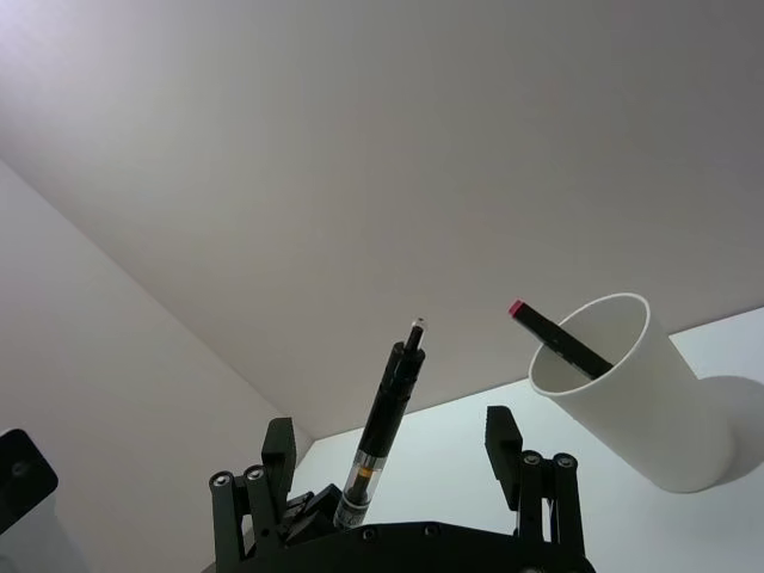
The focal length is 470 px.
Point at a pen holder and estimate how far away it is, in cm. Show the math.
Position in the image: (651, 411)
Opposite edges: (605, 443), (677, 352)
Size in the image = sqrt((677 - 605)**2 + (443 - 352)**2) = 116 px
Real size ~ 7.3 cm
Depth = focal length * real size / size in the image = 470 * 7.3 / 116 = 29.6 cm
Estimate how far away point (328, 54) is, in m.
0.412
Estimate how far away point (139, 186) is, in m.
0.686
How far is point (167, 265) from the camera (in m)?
0.812
